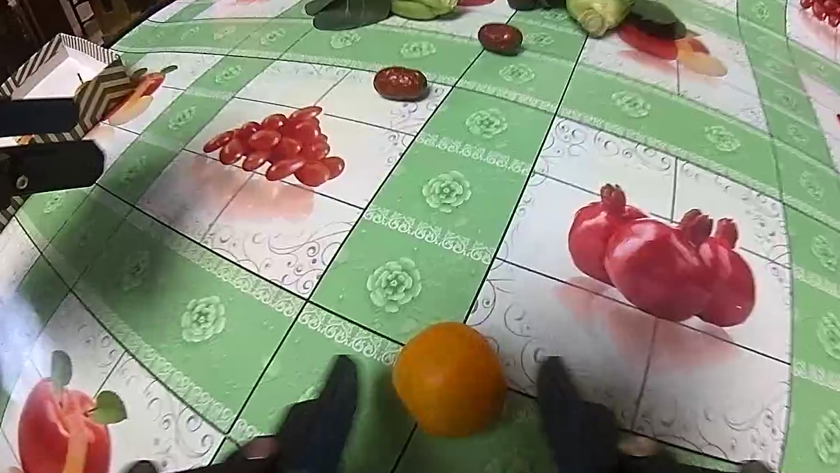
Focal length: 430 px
how wide would u say the large orange is
A rough figure will do.
about 28 millimetres
How far into the scene is the large orange, counting from the camera? A rough figure will do.
about 109 millimetres
